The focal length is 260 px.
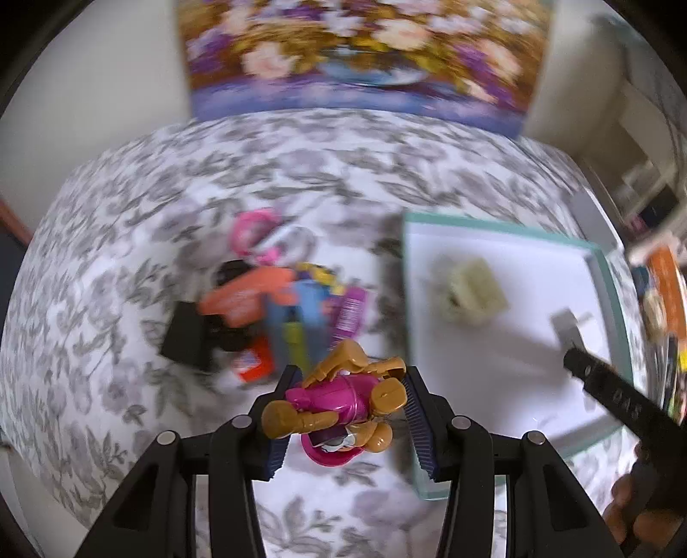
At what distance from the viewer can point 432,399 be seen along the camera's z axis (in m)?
0.09

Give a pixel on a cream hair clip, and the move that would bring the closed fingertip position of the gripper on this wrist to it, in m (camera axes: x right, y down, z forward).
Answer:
(472, 292), offset (0.102, -0.042, 0.068)

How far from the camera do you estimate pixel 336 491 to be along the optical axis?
6.43 inches

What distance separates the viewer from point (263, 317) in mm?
170

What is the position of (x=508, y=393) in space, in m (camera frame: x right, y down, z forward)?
(0.140, 0.081, 0.190)

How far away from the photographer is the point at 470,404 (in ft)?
0.62

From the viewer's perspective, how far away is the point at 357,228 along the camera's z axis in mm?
248

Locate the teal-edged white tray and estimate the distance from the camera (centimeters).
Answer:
(507, 356), 20.3 centimeters

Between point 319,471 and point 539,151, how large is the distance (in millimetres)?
596

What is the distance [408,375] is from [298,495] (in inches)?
5.77

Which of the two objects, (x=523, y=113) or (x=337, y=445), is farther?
(x=523, y=113)

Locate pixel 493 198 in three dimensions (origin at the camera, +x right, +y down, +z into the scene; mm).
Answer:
(182, -130, 277)

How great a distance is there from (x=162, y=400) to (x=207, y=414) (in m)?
0.05

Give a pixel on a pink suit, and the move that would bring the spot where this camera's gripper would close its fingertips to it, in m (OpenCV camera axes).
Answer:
(338, 399), offset (-0.003, -0.001, -0.044)

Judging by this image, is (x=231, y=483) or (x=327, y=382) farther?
(x=327, y=382)

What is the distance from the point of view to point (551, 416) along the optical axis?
17.9 cm

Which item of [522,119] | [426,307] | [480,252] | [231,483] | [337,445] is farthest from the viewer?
[522,119]

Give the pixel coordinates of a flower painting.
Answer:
(360,56)

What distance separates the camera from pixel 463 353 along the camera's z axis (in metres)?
0.20

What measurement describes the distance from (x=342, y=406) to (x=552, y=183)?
1.540ft

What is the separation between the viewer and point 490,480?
49 mm
